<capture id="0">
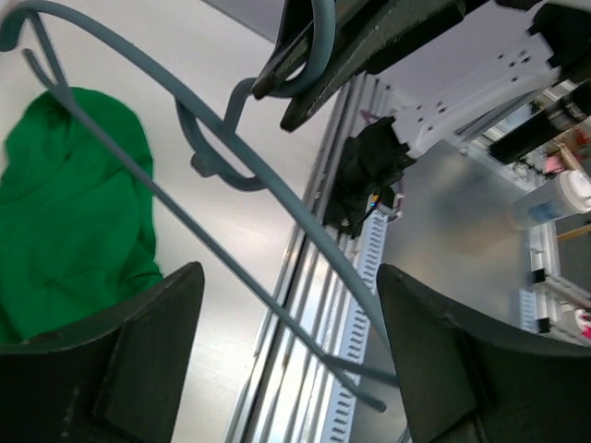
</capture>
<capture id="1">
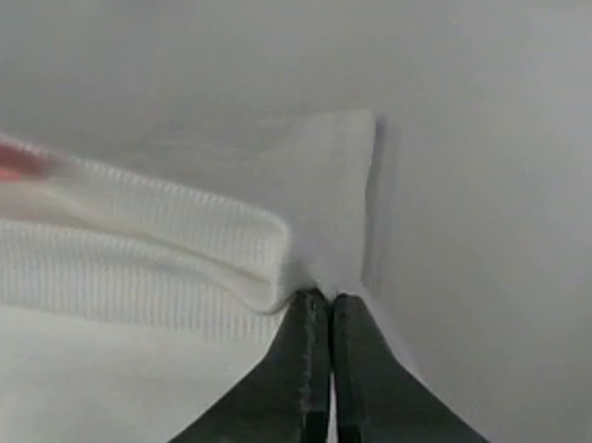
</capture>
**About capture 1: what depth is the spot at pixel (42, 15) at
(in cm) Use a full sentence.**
The spot at pixel (42, 15) has a depth from the camera of 41.6 centimetres.

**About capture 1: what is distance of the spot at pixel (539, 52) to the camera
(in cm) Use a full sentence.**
The range from the camera to the spot at pixel (539, 52) is 32.0 centimetres.

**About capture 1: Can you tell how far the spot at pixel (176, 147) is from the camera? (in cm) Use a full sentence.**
As far as I can tell, the spot at pixel (176, 147) is 35.8 centimetres from the camera.

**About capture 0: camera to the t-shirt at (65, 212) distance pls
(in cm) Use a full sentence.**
The t-shirt at (65, 212) has a depth from the camera of 39.8 centimetres.

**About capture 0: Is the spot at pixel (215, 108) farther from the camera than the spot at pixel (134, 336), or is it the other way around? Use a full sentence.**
Checking the spot at pixel (215, 108) against the spot at pixel (134, 336), the farther from the camera turns out to be the spot at pixel (215, 108).

